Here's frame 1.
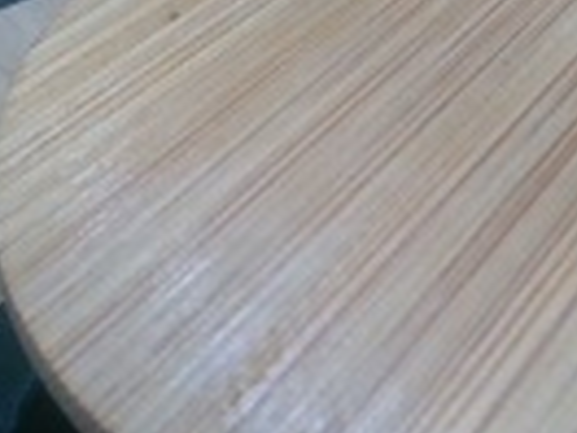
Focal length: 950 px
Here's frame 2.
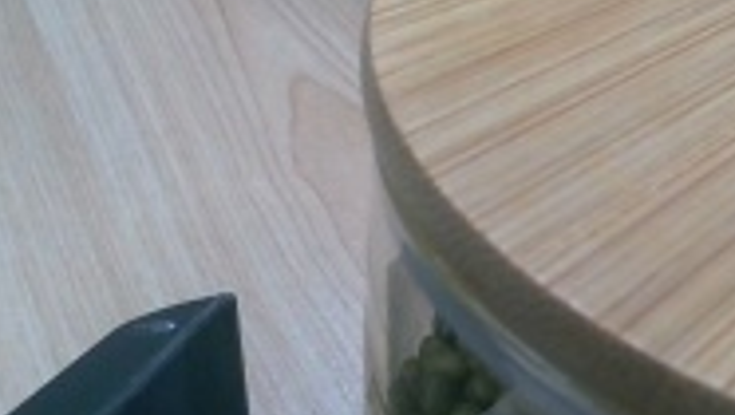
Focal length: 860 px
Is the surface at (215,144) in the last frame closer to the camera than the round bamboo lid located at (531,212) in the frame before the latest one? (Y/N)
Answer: N
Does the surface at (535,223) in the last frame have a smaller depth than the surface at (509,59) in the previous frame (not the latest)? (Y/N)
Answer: Y
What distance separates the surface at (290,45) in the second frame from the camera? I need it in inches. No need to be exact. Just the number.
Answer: 9
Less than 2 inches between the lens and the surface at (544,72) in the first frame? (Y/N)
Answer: N
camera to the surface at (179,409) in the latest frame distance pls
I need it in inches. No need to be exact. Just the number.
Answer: 3
